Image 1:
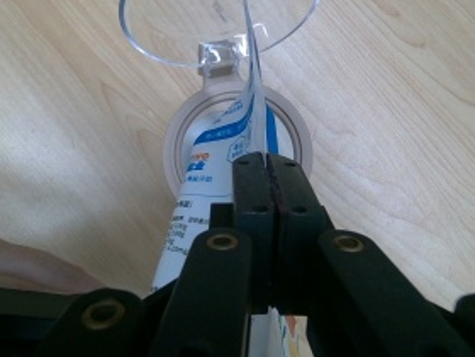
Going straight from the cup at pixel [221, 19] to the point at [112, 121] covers 5 in.
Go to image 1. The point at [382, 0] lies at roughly 12 in from the camera.
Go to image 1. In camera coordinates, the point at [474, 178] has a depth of 12 in.
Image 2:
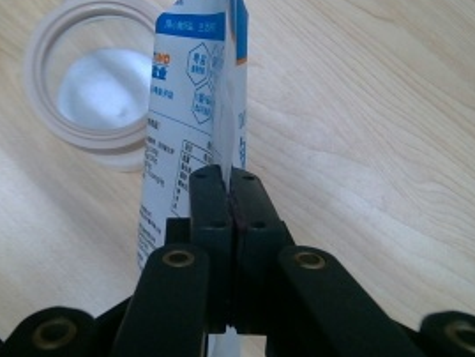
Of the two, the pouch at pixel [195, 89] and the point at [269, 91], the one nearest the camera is the pouch at pixel [195, 89].
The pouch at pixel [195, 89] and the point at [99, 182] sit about 6 in from each other.
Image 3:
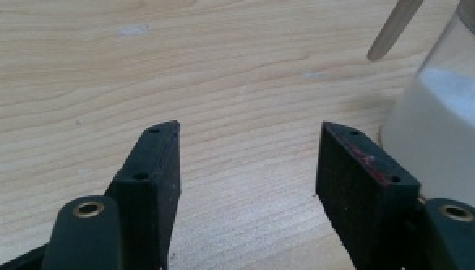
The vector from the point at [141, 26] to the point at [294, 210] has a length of 6 in.
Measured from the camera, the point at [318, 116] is 8 in away.
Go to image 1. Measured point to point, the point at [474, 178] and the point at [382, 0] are 6 in apart.
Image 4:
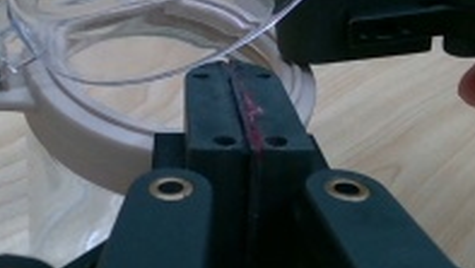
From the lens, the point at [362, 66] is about 14 in away.
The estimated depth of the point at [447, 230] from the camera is 10 in.
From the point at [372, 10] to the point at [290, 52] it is 1 in.
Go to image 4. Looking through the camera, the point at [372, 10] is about 5 in away.
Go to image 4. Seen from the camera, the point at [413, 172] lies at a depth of 11 in.
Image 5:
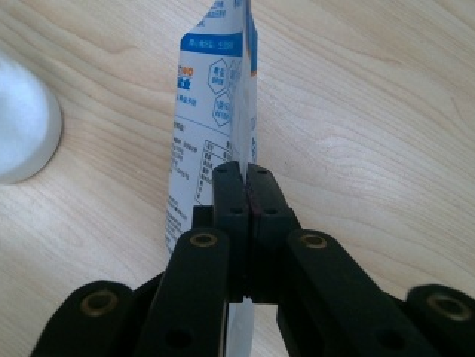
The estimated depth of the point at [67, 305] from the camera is 2 in.
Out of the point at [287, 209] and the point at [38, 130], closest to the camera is the point at [287, 209].
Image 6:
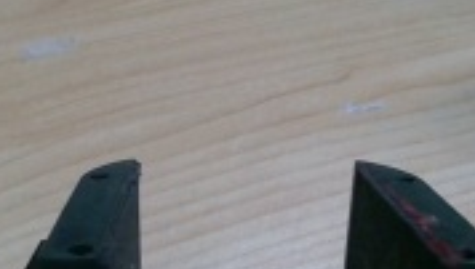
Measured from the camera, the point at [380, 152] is 8 in away.
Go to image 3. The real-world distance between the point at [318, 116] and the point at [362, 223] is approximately 5 in.
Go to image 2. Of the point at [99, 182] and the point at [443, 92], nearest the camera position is the point at [99, 182].
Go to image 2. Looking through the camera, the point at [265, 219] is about 3 in away.
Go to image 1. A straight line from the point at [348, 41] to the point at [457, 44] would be 4 in long.
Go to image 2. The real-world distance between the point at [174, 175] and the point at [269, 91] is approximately 6 in.
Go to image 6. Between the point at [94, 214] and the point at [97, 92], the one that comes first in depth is the point at [94, 214].
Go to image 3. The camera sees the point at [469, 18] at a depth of 6 in.
